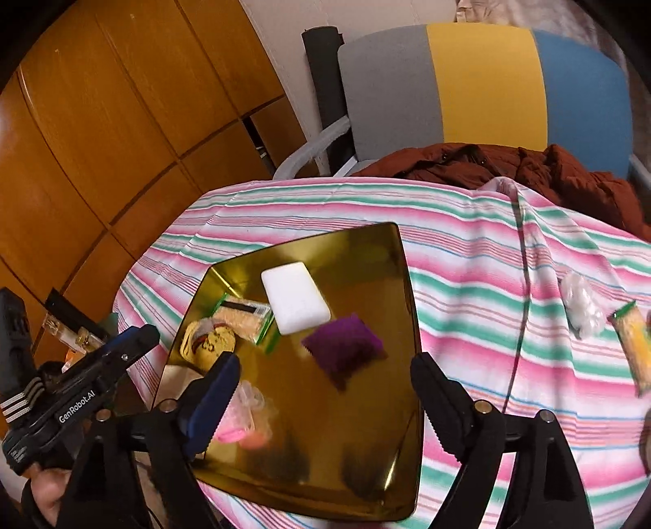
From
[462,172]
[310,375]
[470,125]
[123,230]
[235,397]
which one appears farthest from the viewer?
[123,230]

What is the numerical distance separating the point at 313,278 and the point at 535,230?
0.30 m

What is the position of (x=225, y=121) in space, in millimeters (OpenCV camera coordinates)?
(-450, -740, 895)

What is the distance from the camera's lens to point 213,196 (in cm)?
71.9

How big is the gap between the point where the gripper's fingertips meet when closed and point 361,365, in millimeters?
112

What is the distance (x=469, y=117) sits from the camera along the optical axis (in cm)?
57.1

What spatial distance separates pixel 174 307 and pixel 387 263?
1.250ft

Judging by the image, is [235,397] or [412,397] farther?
[235,397]

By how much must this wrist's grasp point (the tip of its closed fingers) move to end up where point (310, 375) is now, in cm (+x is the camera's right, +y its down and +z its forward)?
(-1.5, 5.5, 11.2)

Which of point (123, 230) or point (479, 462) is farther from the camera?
point (123, 230)

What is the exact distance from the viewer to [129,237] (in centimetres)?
69.1

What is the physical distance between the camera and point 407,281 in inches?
8.03

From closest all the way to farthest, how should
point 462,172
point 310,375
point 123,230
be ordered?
point 310,375, point 462,172, point 123,230

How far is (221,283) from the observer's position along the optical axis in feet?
1.19

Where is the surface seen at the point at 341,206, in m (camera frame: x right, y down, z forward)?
(0.028, -0.132, 0.408)

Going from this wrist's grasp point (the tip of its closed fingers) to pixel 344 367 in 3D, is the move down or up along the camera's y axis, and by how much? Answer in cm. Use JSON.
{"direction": "down", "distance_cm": 4.3}

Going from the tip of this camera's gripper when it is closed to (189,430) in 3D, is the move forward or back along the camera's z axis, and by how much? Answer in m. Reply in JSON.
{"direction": "back", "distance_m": 0.069}

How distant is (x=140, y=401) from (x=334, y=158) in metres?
1.19

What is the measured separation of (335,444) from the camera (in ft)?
0.62

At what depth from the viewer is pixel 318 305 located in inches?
10.53

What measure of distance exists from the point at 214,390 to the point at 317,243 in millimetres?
243

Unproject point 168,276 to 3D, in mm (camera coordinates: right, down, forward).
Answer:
(-359, -20, 498)

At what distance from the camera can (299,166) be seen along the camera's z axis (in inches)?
27.70

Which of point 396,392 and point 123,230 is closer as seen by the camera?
point 396,392

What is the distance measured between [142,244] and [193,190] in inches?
12.16

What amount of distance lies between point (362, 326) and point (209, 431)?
18.9 centimetres

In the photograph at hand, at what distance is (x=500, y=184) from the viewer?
1.066 feet
